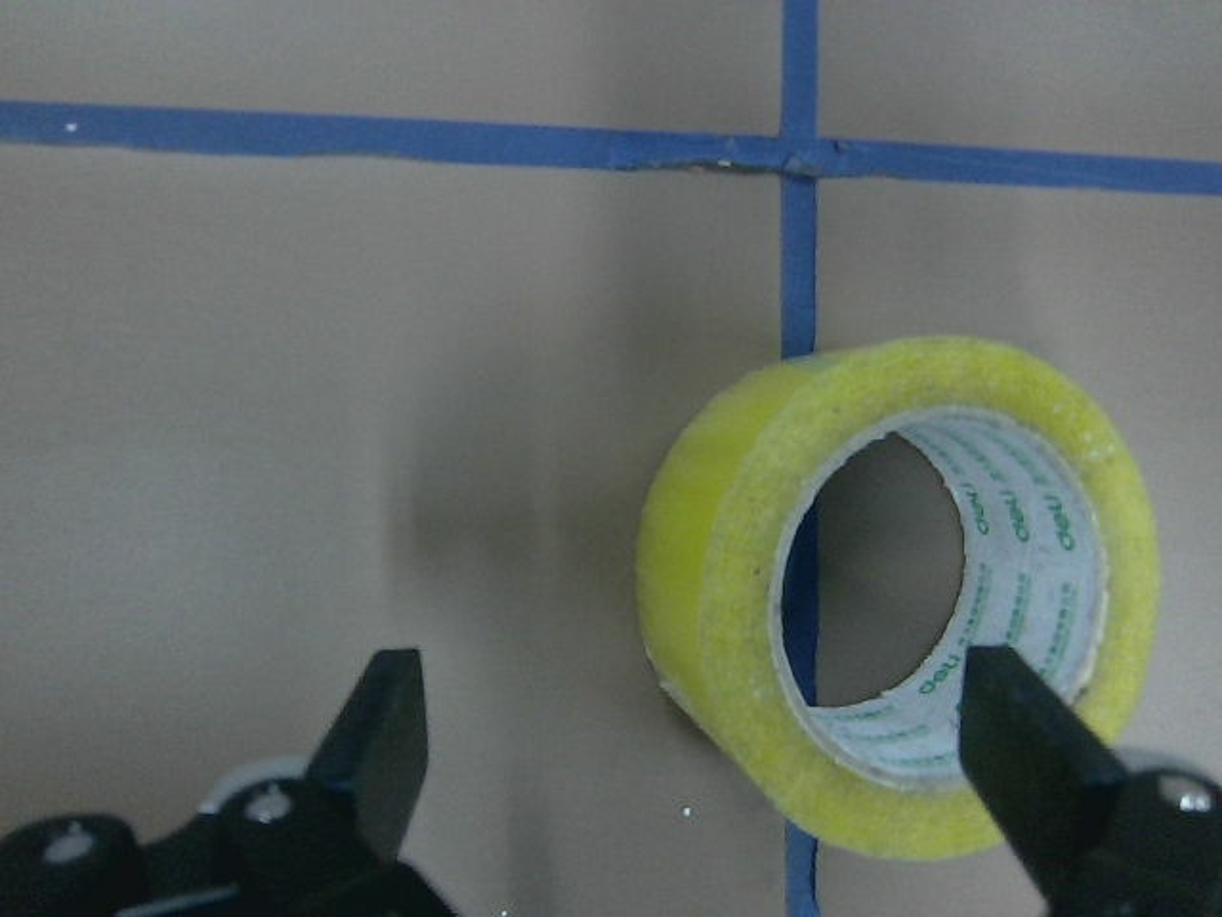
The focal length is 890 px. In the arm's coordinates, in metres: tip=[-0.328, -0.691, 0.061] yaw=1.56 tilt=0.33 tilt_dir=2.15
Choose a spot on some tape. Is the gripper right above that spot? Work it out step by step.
Tape: at (1037, 469)
Spot straight below the gripper: (608, 606)
Gap right in the image ≈ 0.090 m
Gap up in the image ≈ 0.033 m
Image right, in the arm's axes = (cos(yaw), sin(yaw)) = (cos(1.56), sin(1.56)) = (0.011, 1.000)
Image up, in the arm's axes = (-sin(yaw), cos(yaw)) = (-1.000, 0.011)
Move = gap right × image right + gap up × image up = 0.090 × (0.011, 1.000) + 0.033 × (-1.000, 0.011) = (-0.032, 0.090) m
Target = tip + move = (-0.328, -0.691) + (-0.032, 0.090) = (-0.360, -0.601) m
Distance to move = √((-0.032)² + 0.090²) = 0.096 m
Lined up (within 0.02 m)? 0.096 ≥ 0.02, so no
